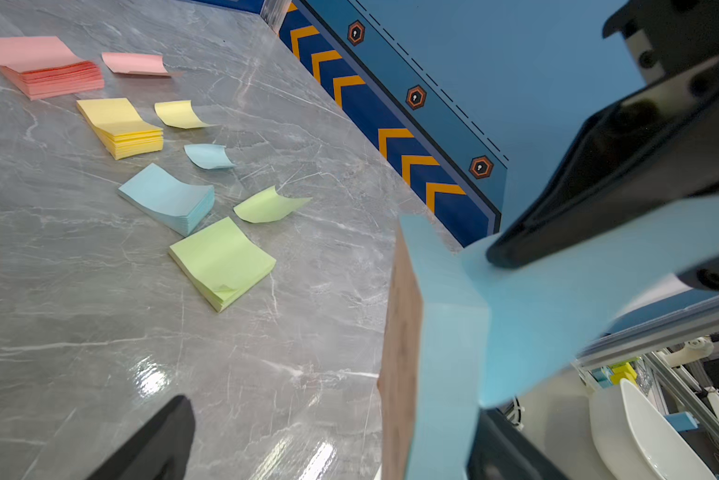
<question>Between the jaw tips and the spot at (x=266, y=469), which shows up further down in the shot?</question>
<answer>The spot at (x=266, y=469).</answer>
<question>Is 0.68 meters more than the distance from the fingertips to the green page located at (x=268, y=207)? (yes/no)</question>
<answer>Yes.</answer>
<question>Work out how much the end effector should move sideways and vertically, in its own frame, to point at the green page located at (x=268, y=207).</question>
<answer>0.078 meters to the left, 0.068 meters down.</answer>
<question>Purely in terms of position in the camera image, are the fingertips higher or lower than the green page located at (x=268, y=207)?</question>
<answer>Lower.</answer>
